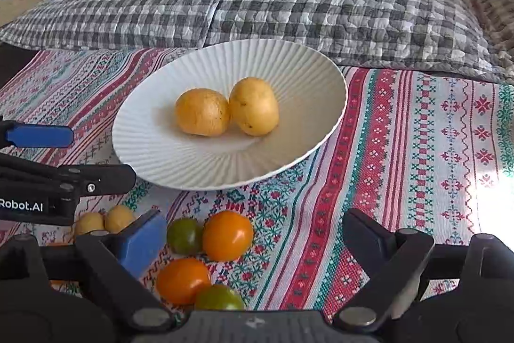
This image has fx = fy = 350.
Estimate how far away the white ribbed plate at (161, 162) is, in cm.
29.8
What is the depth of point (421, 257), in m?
0.076
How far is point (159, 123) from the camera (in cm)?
32.7
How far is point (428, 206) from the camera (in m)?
0.226
